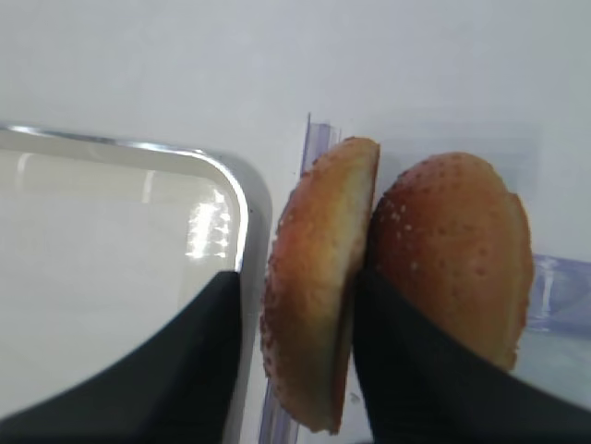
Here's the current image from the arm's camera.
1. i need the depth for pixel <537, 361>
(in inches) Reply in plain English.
Measured from the camera, pixel <537, 361> is 8.2in away.
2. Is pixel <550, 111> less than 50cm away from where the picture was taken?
Yes.
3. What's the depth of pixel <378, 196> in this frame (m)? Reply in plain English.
The distance between the lens and pixel <378, 196> is 0.214m.
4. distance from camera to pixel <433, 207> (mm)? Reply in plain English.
Pixel <433, 207> sits 132mm from the camera.
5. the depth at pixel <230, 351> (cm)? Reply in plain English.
Along the camera's viewing axis, pixel <230, 351> is 10.6cm out.
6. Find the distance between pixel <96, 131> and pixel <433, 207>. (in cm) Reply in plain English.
Measured point to point, pixel <96, 131> and pixel <433, 207> are 16.5cm apart.
